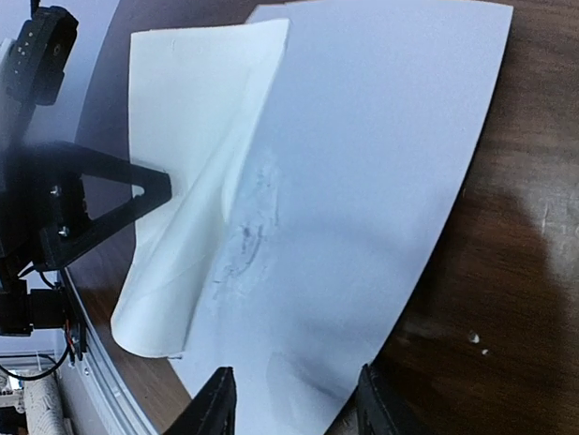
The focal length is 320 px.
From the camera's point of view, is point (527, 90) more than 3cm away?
Yes
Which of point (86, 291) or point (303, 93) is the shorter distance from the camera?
point (303, 93)
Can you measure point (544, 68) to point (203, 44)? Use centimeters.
16.0
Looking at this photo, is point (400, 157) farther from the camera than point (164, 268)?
No
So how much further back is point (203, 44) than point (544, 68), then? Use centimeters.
8.5
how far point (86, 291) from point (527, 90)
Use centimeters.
44.8
